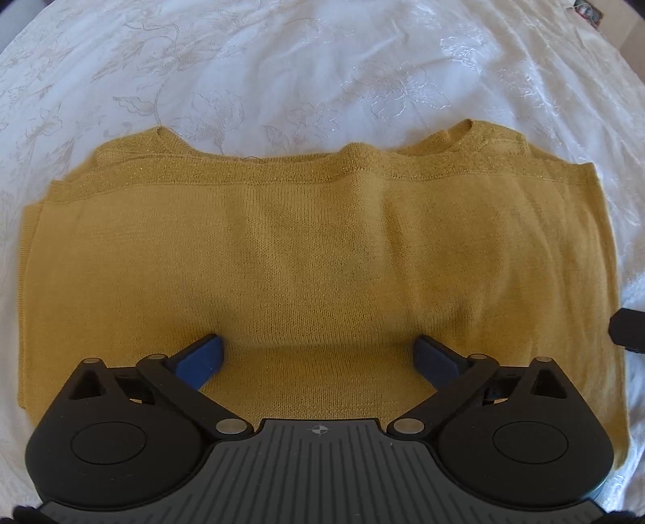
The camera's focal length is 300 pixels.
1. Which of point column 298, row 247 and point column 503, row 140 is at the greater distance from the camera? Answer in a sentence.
Comparing point column 298, row 247 with point column 503, row 140, the object at greater depth is point column 503, row 140.
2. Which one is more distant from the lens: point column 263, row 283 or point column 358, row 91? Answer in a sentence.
Ranking point column 263, row 283 and point column 358, row 91 by depth, the farther comes out as point column 358, row 91.
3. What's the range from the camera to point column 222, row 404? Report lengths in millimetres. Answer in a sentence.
From where the picture was taken, point column 222, row 404 is about 120 mm away.
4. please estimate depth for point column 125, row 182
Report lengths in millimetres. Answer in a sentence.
Relative to the camera, point column 125, row 182 sits at a depth of 146 mm.
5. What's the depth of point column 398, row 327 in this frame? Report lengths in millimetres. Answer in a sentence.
The z-distance from the camera to point column 398, row 327 is 132 mm.
